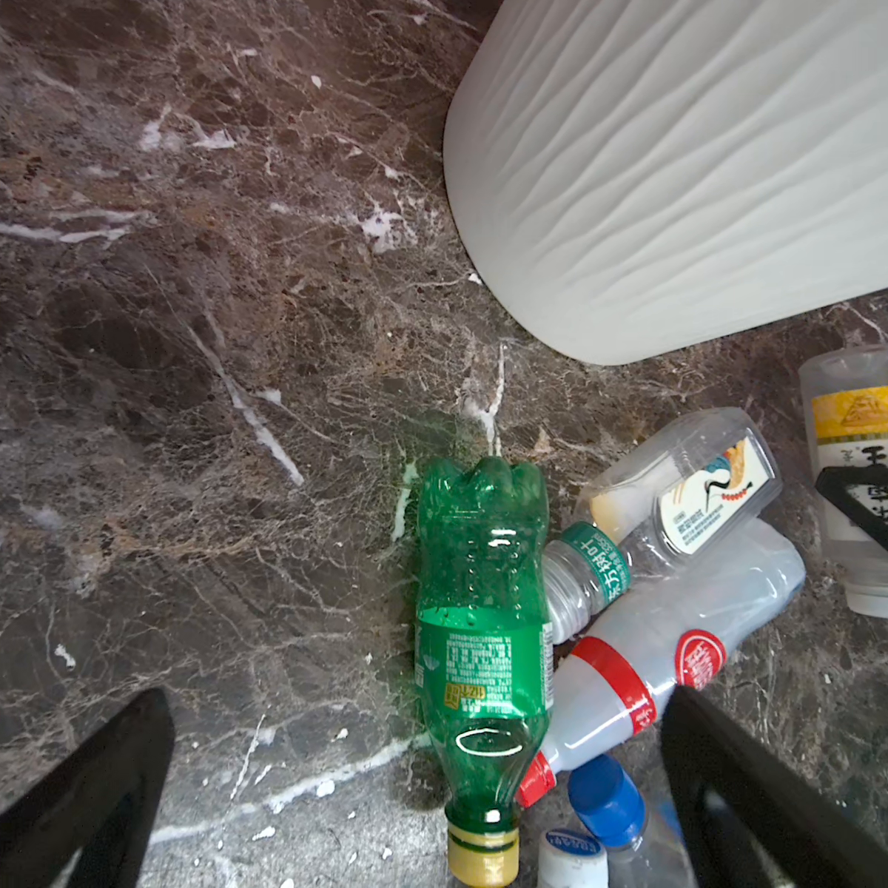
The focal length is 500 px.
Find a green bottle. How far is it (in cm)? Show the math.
Pixel: (483, 618)
Endpoints: (415, 670), (550, 673)
Size in pixels = sqrt((550 - 415)^2 + (673 - 670)^2) = 135 px
Physical size ≈ 5.7 cm
Distance = focal length * physical size / size in pixels = 500 * 5.7 / 135 = 21.1 cm
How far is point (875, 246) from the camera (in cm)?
17.8
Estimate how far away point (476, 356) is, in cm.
29.5
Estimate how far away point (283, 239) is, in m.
0.256
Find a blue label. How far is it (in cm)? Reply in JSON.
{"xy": [567, 840], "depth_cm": 23.1}
